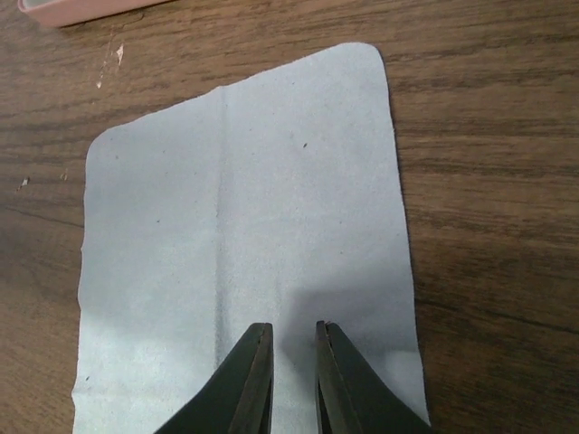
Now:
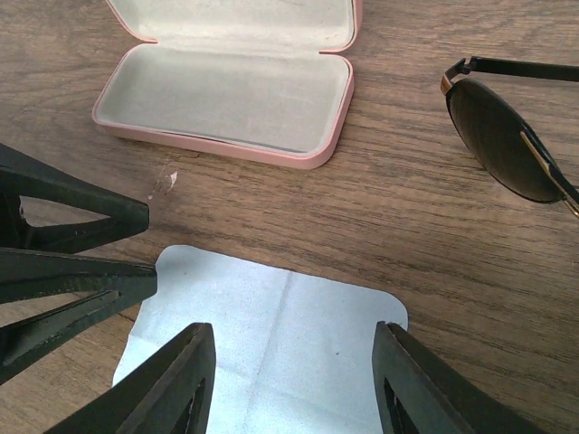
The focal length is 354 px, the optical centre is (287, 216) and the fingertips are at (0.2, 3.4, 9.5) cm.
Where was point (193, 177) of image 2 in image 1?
[140, 44]
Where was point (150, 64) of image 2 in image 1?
out of view
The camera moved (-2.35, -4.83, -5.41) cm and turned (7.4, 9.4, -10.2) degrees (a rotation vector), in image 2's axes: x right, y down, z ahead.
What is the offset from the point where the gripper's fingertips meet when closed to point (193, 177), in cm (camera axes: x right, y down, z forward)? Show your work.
In image 1: (140, 44)
Lens distortion: small
Corrected for the turn = (140, 44) rotated by (-7.4, -9.4, 10.2) degrees = (109, 58)
Shift in y = 58 − 177 = -119 px
Pixels from centre = 58 − 216 = -158 px
Depth = (focal length × move down − pixels from centre × move ahead) / shift = (354 × (-4.83) − (-158) × (-5.41)) / (-119) = (-1709.82 − 854.78) / (-119) = -2564.6 / (-119) = 21.6 cm
Right of the camera = (x − centre x) × depth / focal length = (193 − 287) × 21.6 / 354 = -5.7 cm
Down from the camera = (y − centre y) × depth / focal length = (177 − 216) × 21.6 / 354 = -2.4 cm
Offset = (right, down, depth) − fingertips = (-5.7, -2.4, 21.6) − (0.2, 3.4, 9.5) = (-5.9, -5.8, 12.1) cm
Would closing now pinch that exact spot? no
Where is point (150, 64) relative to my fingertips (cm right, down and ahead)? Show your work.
In image 1: out of view, so can't triangulate
Depth ≈ 24.6 cm
Right of the camera ≈ -9.6 cm
Down from the camera ≈ -10.7 cm
Offset = (right, down, depth) − fingertips = (-9.6, -10.7, 24.6) − (0.2, 3.4, 9.5) = (-9.8, -14.1, 15.1) cm
Would closing now pinch that exact spot? no
